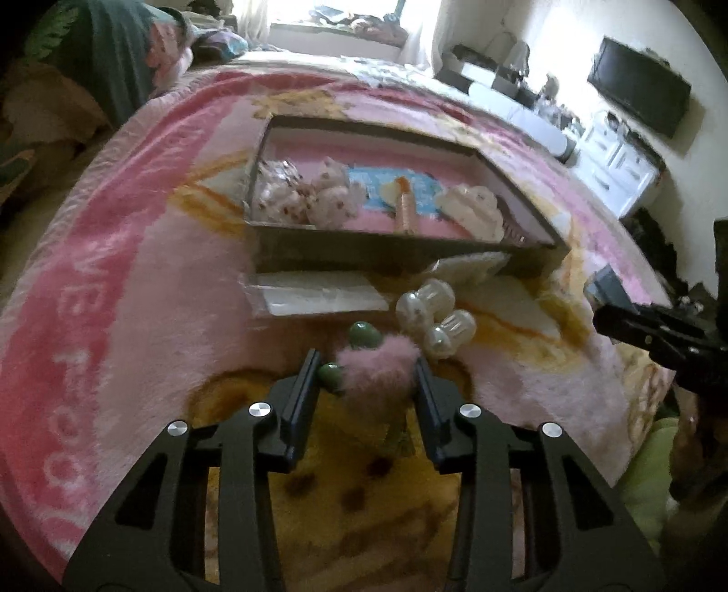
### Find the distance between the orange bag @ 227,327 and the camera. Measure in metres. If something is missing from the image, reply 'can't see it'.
can't see it

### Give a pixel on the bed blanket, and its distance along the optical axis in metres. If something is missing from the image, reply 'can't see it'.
137,283, 0.142m

